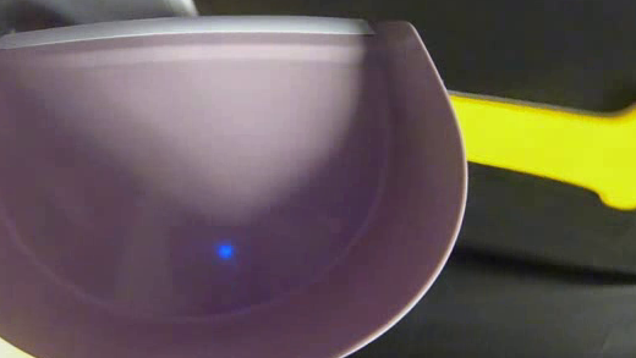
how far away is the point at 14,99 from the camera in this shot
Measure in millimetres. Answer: about 135 millimetres
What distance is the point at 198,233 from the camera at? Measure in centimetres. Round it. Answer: about 17 centimetres
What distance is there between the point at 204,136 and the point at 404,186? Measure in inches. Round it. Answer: about 4 inches
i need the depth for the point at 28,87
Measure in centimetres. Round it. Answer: about 14 centimetres
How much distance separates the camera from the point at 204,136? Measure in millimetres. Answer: about 169 millimetres
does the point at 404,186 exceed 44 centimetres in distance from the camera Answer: nope
